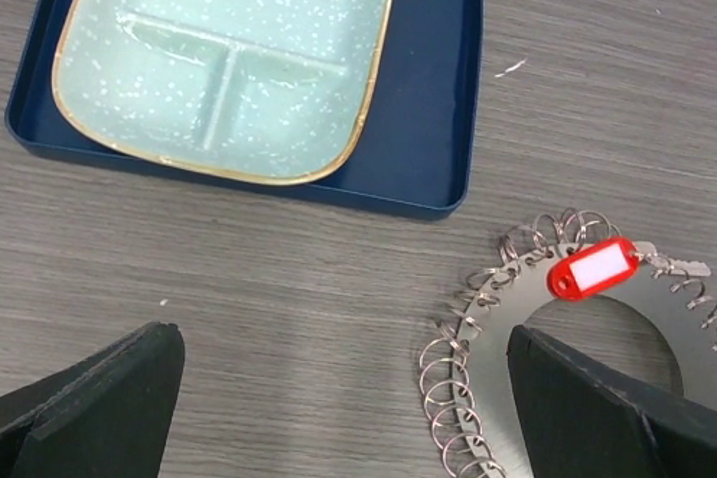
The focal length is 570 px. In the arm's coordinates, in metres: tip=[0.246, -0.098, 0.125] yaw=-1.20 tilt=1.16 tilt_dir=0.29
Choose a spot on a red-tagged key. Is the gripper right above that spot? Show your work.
Red-tagged key: at (608, 263)
Spot straight below the gripper: (300, 379)
Gap right in the picture: about 0.148 m
Gap up in the picture: about 0.056 m
Picture right, in the arm's axes = (cos(yaw), sin(yaw)) = (cos(-1.20), sin(-1.20)) = (0.362, -0.932)
Picture up, in the arm's axes = (-sin(yaw), cos(yaw)) = (0.932, 0.362)
Move = gap right * picture right + gap up * picture up = 0.148 * (0.362, -0.932) + 0.056 * (0.932, 0.362) = (0.106, -0.118) m
Target = tip + move = (0.246, -0.098) + (0.106, -0.118) = (0.352, -0.216) m
Distance to move = sqrt(0.106^2 + (-0.118)^2) = 0.159 m
Lined up (within 0.02 m)? 0.159 >= 0.02, so no
